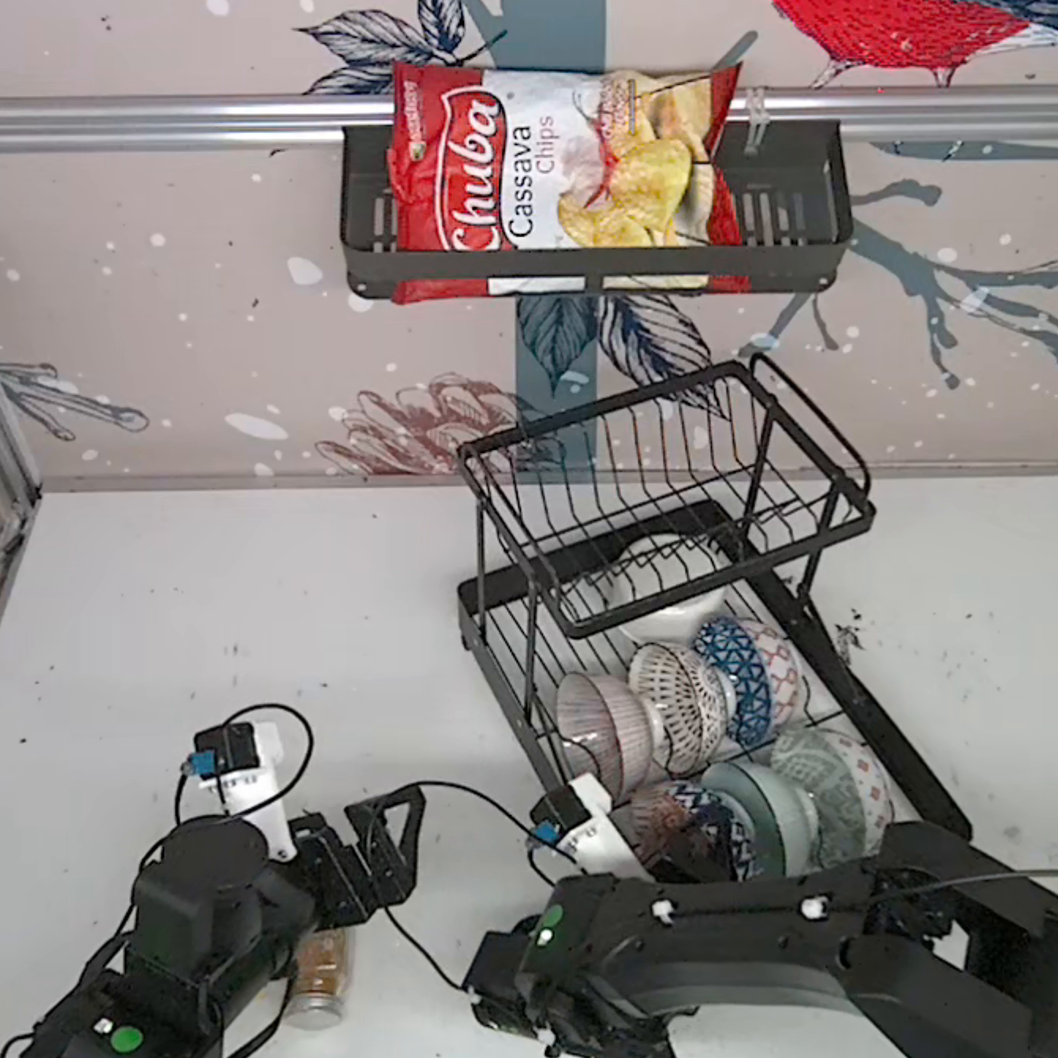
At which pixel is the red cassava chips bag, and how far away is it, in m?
(483, 158), 0.888 m
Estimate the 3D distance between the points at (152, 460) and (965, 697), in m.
0.87
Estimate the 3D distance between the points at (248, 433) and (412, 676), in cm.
34.9
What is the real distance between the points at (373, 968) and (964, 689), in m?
0.59
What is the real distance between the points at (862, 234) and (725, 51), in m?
0.22
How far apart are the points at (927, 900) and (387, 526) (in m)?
0.80
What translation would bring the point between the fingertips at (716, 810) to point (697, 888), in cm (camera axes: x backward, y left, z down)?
9.9, 3.0, 3.0
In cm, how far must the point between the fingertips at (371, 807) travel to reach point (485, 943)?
12.4
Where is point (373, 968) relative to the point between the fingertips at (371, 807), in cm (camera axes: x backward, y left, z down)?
-8.2, 0.9, 14.2
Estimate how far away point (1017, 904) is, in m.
0.53
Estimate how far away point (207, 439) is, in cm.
124.4
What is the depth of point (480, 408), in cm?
121.8
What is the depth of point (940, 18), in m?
0.91
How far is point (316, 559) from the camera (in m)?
1.25
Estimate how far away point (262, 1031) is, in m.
0.68
